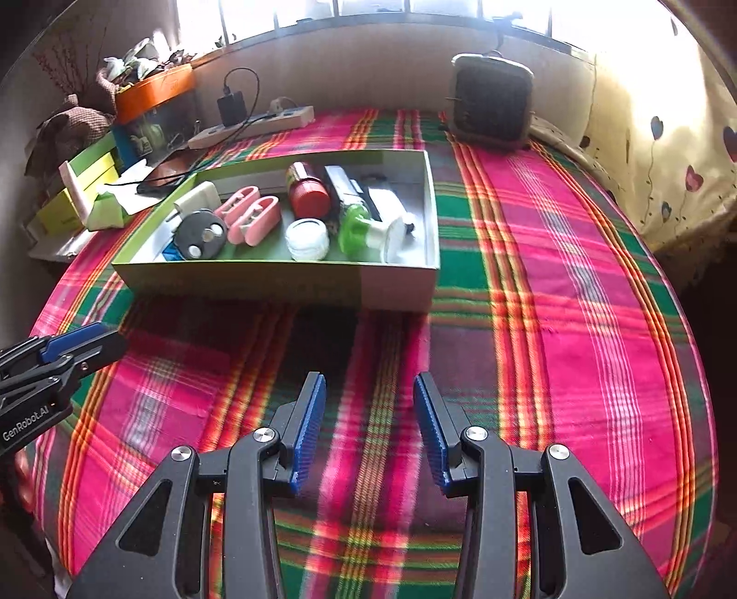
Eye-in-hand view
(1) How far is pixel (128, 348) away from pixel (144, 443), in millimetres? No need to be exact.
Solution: ~79 mm
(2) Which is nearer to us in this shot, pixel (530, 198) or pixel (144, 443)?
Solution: pixel (144, 443)
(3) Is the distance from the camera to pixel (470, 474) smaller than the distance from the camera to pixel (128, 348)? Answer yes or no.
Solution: yes
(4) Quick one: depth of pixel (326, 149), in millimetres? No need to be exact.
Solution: ~317 mm
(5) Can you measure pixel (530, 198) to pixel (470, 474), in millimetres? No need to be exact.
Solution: ~261 mm
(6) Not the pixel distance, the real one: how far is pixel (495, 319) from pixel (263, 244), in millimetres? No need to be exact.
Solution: ~168 mm
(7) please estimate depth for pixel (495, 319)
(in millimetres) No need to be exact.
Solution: ~150 mm
